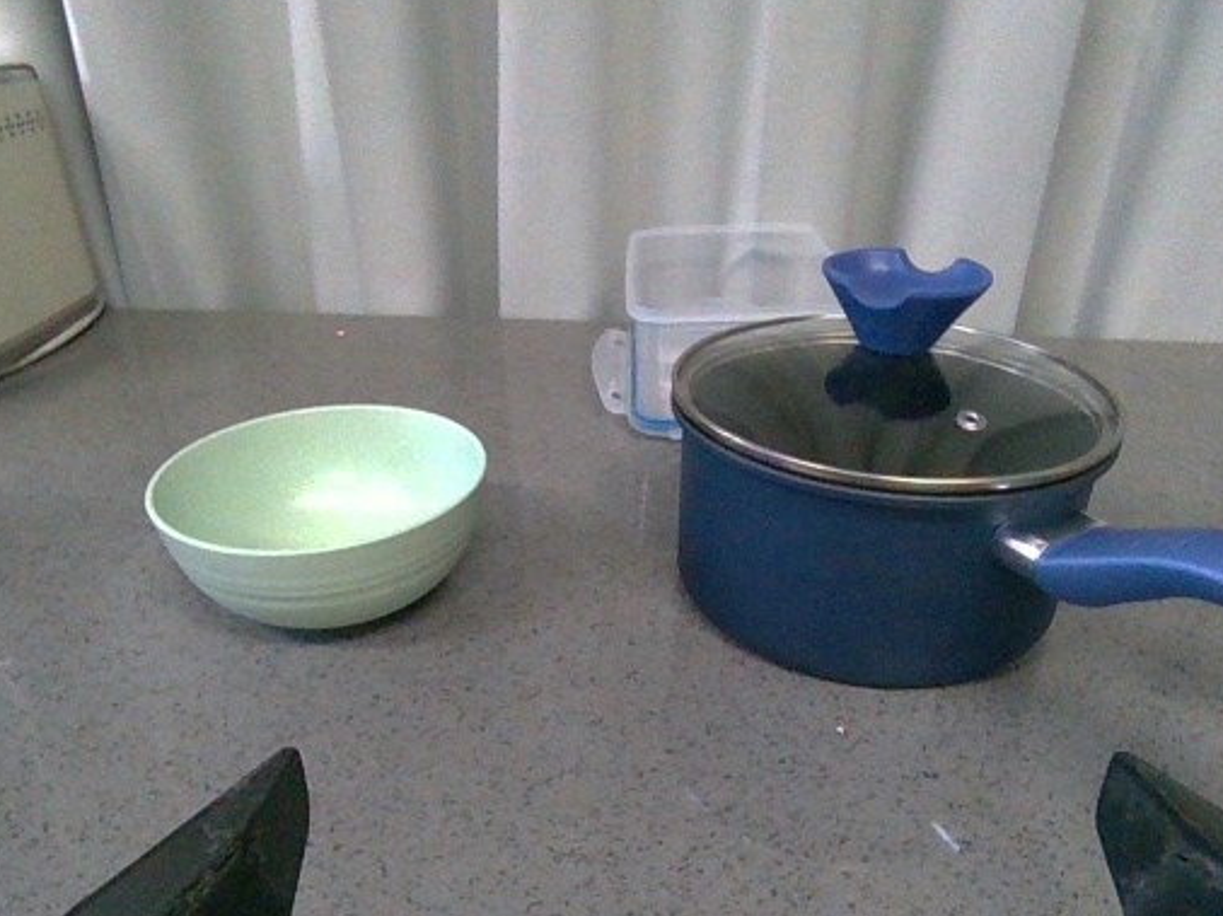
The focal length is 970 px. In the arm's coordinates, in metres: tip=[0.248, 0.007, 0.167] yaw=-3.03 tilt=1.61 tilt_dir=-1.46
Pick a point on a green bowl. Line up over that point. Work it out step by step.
Green bowl: pixel (317, 516)
Spot straight below the gripper: below the image
Offset right in the image: about -0.148 m
Offset up in the image: about 0.326 m
Image right, in the arm's axes = (cos(yaw), sin(yaw)) = (cos(-3.03), sin(-3.03)) = (-0.994, -0.111)
Image up, in the arm's axes = (-sin(yaw), cos(yaw)) = (0.111, -0.994)
Move = offset right * image right + offset up * image up = -0.148 * (-0.994, -0.111) + 0.326 * (0.111, -0.994) = (0.183, -0.308) m
Target = tip + move = (0.248, 0.007) + (0.183, -0.308) = (0.431, -0.301) m
Distance to move = sqrt(0.183^2 + (-0.308)^2) = 0.358 m
Lined up to begin with (within 0.02 m)? 0.358 >= 0.02, so no
